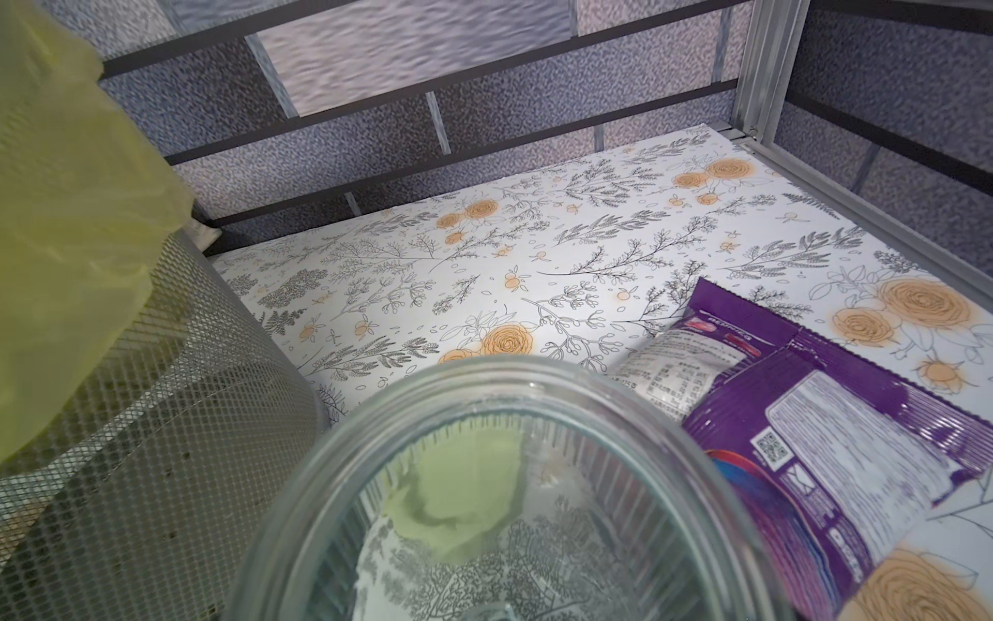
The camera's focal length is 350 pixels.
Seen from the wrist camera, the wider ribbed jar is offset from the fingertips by 3.1 cm right.
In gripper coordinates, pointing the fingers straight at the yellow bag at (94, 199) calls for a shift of 13.5 cm left and 6.8 cm up.
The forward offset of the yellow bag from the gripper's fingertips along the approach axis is 5.4 cm.
